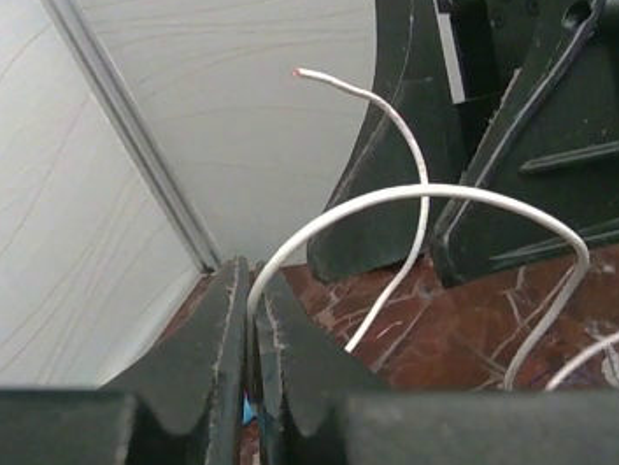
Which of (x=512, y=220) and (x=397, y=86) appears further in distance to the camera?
(x=397, y=86)

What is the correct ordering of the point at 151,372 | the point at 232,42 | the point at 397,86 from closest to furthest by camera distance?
the point at 151,372
the point at 397,86
the point at 232,42

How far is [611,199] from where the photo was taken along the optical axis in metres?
0.20

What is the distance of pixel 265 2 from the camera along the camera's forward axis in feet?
2.54

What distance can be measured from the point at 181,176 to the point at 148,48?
0.651 ft

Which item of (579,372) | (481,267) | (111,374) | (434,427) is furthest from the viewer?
(111,374)

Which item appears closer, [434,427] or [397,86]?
[434,427]

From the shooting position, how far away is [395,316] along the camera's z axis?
2.430 feet

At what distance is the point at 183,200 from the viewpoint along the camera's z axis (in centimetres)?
100.4

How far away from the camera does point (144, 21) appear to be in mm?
847

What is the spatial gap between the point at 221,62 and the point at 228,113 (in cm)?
7.2

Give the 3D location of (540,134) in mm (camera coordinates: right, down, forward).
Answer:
(63, -27, 192)

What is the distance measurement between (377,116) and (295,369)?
165 mm

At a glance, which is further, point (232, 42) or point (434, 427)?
point (232, 42)

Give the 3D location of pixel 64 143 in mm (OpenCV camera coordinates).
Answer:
(-314, -114, 849)

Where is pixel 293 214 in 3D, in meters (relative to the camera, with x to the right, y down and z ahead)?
(-0.023, -0.025, 0.956)

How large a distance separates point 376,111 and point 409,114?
0.040 ft

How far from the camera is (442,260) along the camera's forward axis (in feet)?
0.57

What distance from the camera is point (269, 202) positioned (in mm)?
958

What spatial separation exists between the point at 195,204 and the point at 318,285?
0.27m

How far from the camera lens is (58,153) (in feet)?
2.76

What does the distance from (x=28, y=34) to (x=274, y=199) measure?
386mm

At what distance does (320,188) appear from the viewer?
0.91 metres
